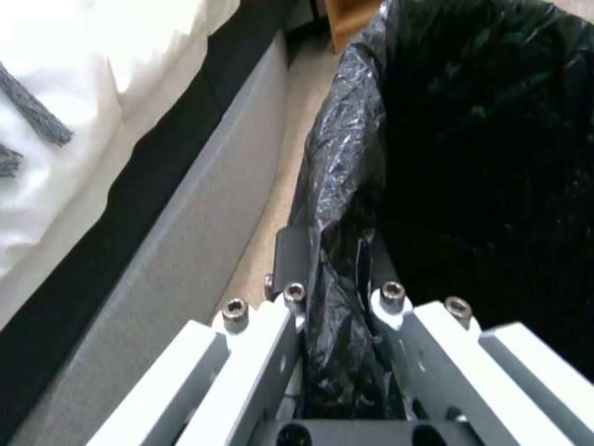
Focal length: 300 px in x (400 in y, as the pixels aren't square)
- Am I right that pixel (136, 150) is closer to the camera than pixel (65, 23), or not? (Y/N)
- N.
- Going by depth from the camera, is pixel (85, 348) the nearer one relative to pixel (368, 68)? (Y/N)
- N.
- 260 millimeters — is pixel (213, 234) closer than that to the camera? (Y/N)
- N.
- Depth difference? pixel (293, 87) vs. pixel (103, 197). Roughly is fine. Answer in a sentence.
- That's about 762 millimeters.
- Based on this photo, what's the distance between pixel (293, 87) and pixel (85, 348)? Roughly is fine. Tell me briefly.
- Best guess: 936 millimeters.
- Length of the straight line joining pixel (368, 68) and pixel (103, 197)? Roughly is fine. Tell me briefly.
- roughly 343 millimeters
